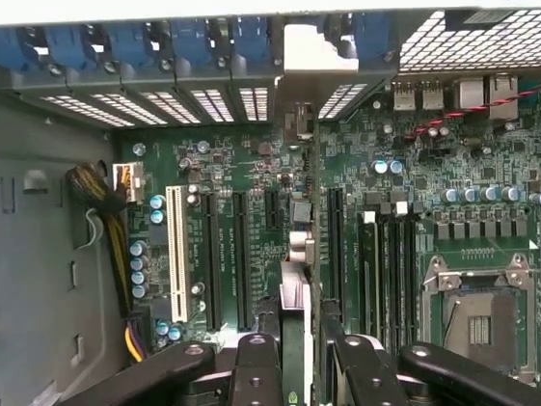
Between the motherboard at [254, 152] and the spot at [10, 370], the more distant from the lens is the motherboard at [254, 152].
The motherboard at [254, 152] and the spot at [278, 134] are 20 millimetres apart.
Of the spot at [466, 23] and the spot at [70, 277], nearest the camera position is the spot at [466, 23].
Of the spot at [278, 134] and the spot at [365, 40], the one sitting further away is the spot at [278, 134].
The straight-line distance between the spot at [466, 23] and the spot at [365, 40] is 31 millimetres.
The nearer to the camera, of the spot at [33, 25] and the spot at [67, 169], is the spot at [33, 25].
